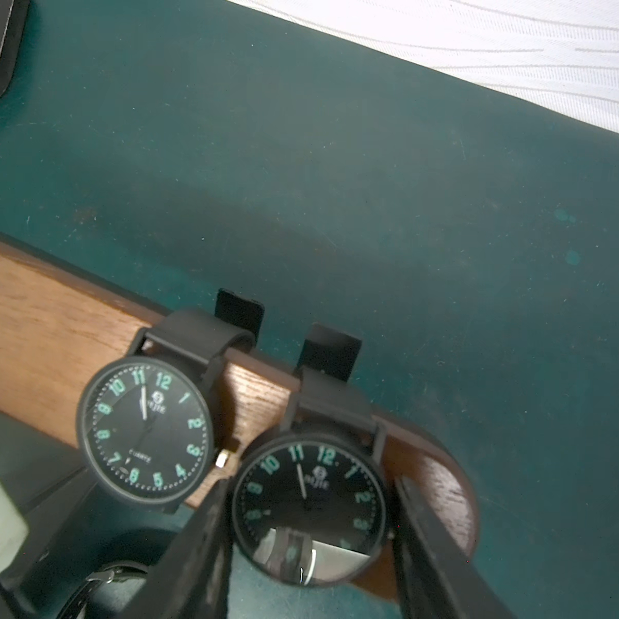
When swapping the black round-dialled wristwatch at (149,426) and the watch at (308,497), which object travels toward the right of the frame: the watch at (308,497) or the black round-dialled wristwatch at (149,426)?
=> The black round-dialled wristwatch
In the image, which direction should the black round-dialled wristwatch at (149,426) be nudged to increase its distance from the watch at (308,497), right or left?
=> Left
